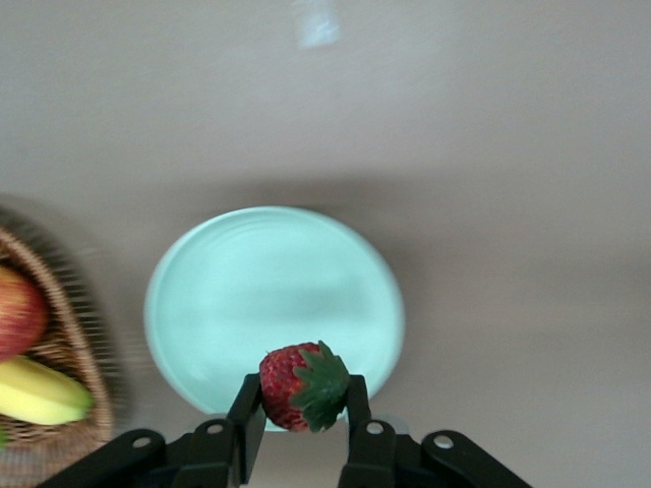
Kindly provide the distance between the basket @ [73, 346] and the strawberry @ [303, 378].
27.5 centimeters
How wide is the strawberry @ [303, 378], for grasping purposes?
About 3.2 centimeters.
